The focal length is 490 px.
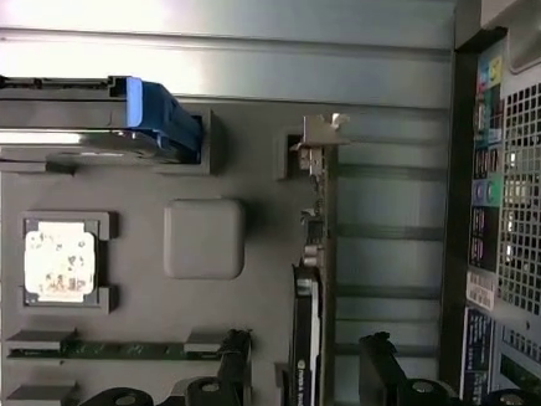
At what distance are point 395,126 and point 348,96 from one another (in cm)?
3.7

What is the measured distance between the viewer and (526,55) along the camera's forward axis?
24.8 cm

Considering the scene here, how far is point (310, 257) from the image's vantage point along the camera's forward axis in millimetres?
251

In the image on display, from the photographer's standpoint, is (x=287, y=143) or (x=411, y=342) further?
(x=411, y=342)

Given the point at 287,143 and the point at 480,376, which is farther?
the point at 480,376

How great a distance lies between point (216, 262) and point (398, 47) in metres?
0.214

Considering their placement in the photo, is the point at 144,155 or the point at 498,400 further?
the point at 144,155

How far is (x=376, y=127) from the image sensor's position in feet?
1.058

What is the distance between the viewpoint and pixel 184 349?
29.9 centimetres

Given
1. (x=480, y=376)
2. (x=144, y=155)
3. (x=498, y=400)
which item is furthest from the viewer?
(x=480, y=376)

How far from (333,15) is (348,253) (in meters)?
0.158

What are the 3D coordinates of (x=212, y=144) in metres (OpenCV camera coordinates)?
(-0.034, -0.034, 0.288)

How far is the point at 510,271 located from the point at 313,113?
0.497 ft

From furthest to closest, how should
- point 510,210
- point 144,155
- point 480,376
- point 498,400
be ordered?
point 480,376 > point 510,210 > point 144,155 > point 498,400

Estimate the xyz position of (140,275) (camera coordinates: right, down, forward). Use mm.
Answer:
(-85, 47, 322)

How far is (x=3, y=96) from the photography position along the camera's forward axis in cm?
16.9

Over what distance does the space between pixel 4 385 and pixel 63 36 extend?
23.4cm

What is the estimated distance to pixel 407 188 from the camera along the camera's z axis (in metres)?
0.323

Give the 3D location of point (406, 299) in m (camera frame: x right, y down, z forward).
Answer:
(0.091, 0.065, 0.325)

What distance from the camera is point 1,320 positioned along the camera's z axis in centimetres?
32.1

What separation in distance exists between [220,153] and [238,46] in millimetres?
73

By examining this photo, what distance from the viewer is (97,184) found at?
0.319m

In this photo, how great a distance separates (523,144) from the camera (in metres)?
0.246
